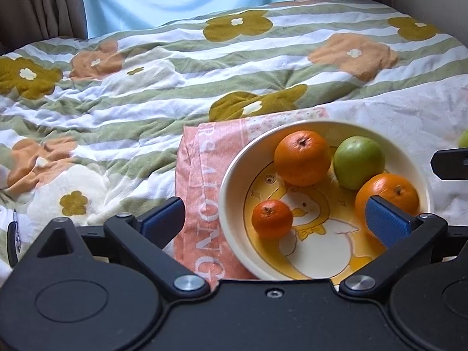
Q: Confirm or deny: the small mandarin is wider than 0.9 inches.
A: yes
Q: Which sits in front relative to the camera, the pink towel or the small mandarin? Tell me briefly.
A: The small mandarin is nearer the lens.
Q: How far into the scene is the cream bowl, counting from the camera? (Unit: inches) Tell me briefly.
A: Estimated at 11.2 inches.
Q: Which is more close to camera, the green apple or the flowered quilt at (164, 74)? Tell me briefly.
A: The green apple is the nearer one.
